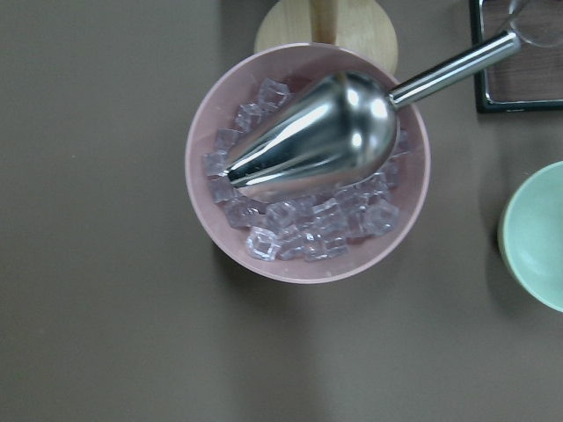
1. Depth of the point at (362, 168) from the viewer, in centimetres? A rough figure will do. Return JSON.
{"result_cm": 33}
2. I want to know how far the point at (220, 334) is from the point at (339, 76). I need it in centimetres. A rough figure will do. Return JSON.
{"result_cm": 28}
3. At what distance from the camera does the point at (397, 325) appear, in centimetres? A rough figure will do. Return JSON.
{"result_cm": 41}
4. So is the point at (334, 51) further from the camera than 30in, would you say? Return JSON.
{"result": false}
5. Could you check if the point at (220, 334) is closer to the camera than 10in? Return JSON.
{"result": false}
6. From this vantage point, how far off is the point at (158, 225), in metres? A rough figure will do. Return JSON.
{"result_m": 0.44}
